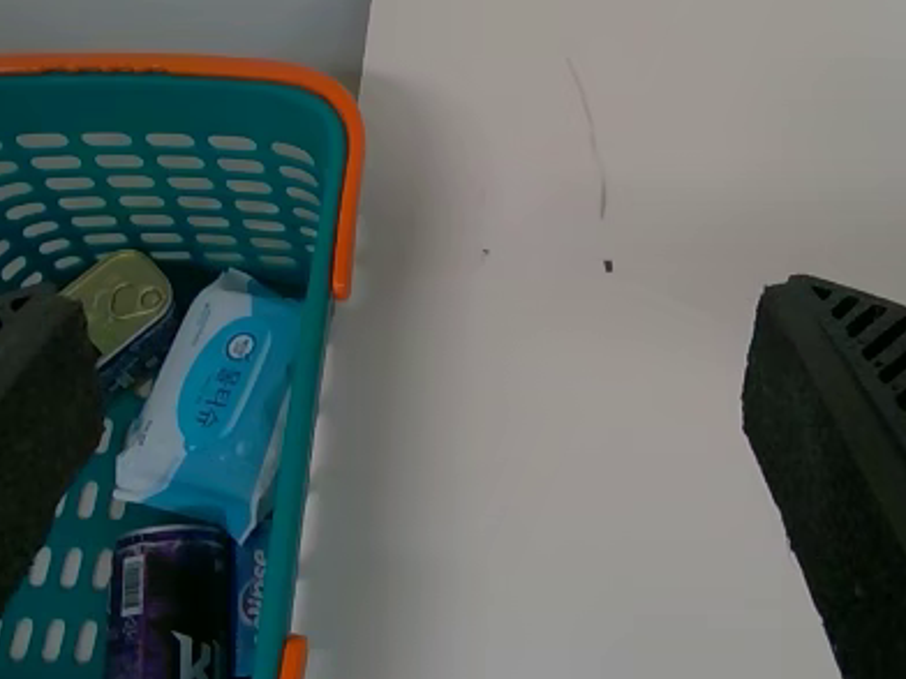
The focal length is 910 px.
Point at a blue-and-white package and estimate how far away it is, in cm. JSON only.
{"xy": [199, 456], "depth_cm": 47.9}
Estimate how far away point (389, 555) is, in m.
0.365
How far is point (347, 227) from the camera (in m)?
0.367
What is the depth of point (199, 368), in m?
0.505
